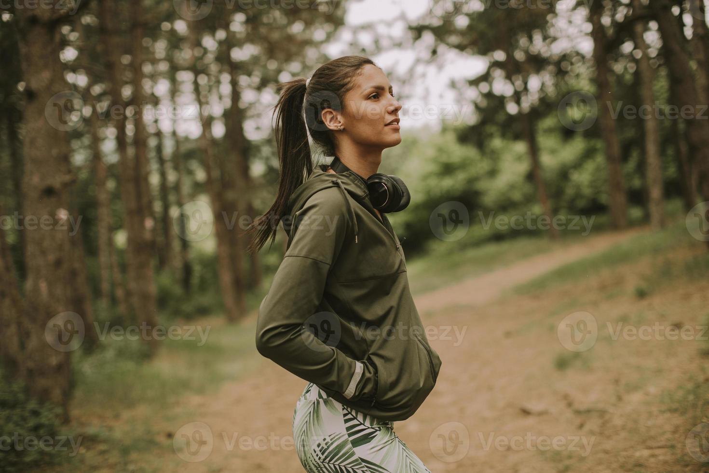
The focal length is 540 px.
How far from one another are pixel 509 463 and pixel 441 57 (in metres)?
10.3

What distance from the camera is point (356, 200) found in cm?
196

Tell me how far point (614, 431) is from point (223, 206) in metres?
17.2

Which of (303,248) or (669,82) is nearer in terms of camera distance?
(303,248)

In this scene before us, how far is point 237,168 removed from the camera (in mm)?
18047

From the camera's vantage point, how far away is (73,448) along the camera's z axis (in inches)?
216

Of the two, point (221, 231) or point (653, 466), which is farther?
point (221, 231)

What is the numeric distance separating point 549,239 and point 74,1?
20.3 metres

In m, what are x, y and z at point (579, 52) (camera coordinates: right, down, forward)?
(6.66, -5.46, 16.00)

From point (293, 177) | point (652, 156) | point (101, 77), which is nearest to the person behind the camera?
point (293, 177)

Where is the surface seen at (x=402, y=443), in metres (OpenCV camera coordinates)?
(0.18, 0.77, 2.01)

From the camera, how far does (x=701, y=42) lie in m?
8.41

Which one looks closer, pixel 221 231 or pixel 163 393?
pixel 163 393

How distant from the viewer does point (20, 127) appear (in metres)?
10.4

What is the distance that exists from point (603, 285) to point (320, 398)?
32.4 feet

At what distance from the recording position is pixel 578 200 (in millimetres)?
27641

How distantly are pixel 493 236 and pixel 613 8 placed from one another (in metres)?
20.9

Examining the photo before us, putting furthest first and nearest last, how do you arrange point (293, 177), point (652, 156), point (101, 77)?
point (652, 156)
point (101, 77)
point (293, 177)

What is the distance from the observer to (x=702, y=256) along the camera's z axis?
29.6ft

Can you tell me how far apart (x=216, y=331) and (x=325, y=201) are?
1551cm

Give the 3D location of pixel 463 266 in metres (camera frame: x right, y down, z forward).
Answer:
(4.67, 1.27, 23.17)

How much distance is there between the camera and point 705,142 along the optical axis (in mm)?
7957

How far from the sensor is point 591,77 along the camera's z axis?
19.2m
